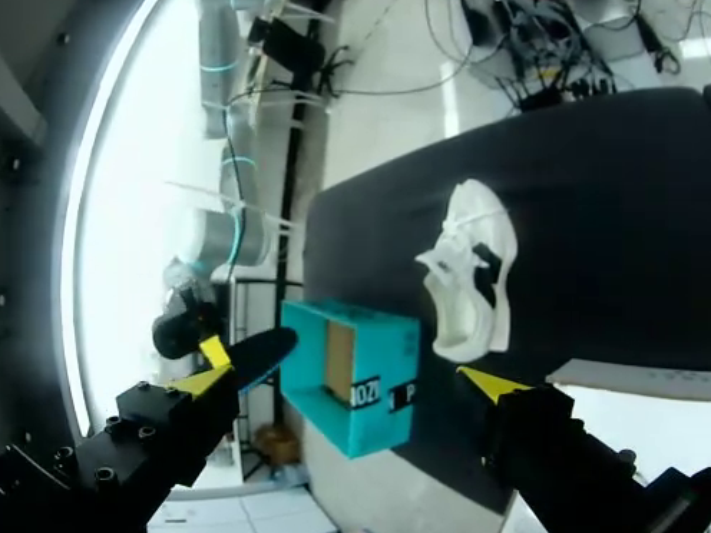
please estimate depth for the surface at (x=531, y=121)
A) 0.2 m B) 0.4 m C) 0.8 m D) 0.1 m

B

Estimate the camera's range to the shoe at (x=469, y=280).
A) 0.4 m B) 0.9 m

A

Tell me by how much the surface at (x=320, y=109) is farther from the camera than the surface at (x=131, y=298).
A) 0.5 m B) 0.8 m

A

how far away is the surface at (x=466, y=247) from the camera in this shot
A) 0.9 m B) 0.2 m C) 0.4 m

C

